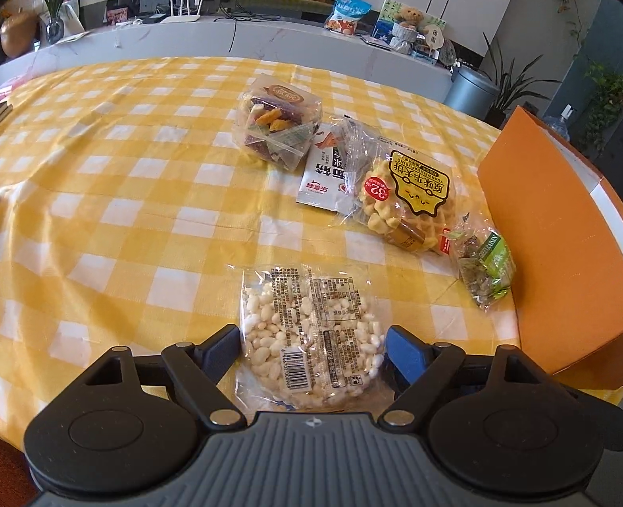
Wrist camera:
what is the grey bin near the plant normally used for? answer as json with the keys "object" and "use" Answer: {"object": "bin", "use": "holding rubbish"}
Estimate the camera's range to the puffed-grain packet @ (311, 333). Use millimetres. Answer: 137
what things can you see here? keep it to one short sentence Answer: there are several clear snack packets, a white sachet, an orange box, a checked tablecloth, a bin and some plants.
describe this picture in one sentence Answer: a black gripper with blue-tipped fingers is at a clear packet of pale puffed pieces on a yellow and white checked table, with more snacks and an orange box nearby.
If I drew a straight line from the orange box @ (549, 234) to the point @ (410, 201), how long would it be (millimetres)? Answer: 130
